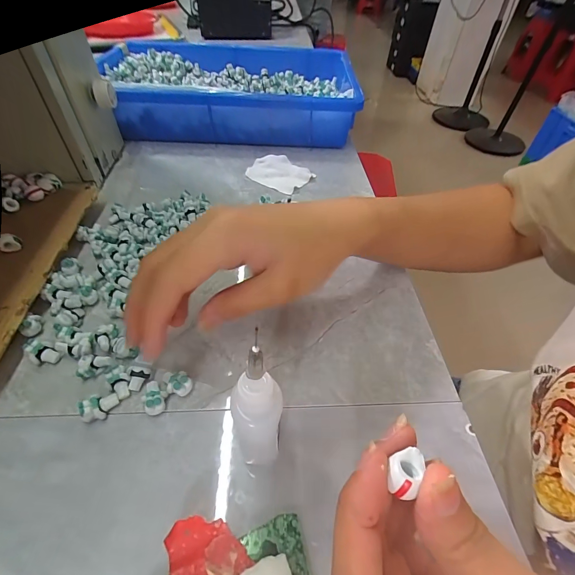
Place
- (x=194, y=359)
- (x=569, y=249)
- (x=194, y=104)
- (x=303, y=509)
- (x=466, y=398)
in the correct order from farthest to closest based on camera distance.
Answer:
1. (x=194, y=104)
2. (x=466, y=398)
3. (x=569, y=249)
4. (x=194, y=359)
5. (x=303, y=509)

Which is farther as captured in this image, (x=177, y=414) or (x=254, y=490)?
(x=177, y=414)

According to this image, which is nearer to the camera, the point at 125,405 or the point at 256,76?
the point at 125,405

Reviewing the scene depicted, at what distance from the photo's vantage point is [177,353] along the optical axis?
20.6 cm

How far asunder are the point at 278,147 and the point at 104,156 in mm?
204

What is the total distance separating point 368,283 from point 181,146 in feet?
1.006

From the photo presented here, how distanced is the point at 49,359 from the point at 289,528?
172 millimetres

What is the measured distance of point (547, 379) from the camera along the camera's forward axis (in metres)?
0.223

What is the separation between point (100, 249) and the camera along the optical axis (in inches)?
10.10

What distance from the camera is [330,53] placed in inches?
19.90

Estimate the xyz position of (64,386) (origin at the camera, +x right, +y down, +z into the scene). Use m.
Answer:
(-0.133, 0.060, 0.188)

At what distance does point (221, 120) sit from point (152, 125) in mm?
90

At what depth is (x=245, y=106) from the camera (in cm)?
36.4

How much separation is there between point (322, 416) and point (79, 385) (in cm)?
14.6

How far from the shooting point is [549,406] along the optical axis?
0.209 meters

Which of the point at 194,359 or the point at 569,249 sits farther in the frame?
the point at 569,249

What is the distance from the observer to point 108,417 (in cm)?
17.8

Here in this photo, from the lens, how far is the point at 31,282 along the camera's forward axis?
223 millimetres

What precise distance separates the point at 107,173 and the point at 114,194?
3.8cm

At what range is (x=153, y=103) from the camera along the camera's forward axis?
36.9cm

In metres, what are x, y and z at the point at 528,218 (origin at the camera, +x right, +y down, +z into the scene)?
(0.193, -0.055, 0.253)

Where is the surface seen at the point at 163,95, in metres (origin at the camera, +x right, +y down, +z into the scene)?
(-0.142, -0.219, 0.359)

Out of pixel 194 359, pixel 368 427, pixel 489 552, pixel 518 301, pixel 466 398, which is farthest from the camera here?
pixel 518 301
